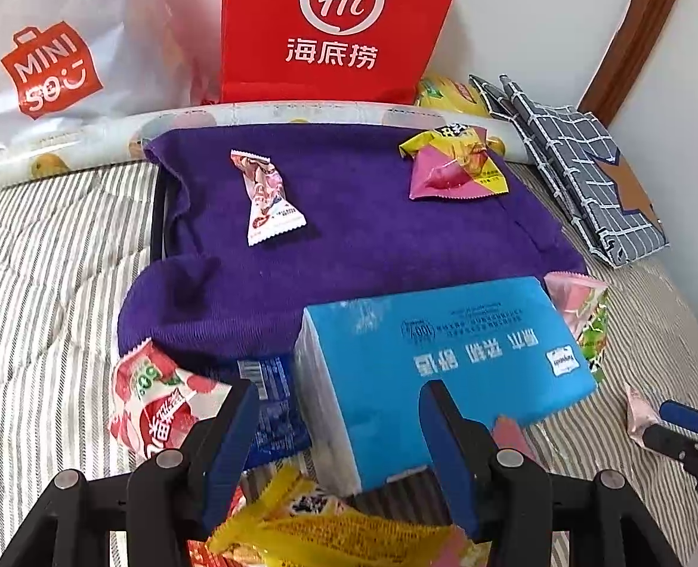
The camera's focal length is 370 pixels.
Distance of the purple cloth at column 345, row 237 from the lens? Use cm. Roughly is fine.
28
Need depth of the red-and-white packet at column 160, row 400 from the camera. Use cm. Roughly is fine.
14
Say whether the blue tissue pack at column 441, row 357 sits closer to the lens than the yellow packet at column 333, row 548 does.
no
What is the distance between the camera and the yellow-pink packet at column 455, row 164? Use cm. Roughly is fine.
31
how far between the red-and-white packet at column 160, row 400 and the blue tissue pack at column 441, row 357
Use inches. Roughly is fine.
5
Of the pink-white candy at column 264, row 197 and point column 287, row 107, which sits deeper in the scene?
point column 287, row 107
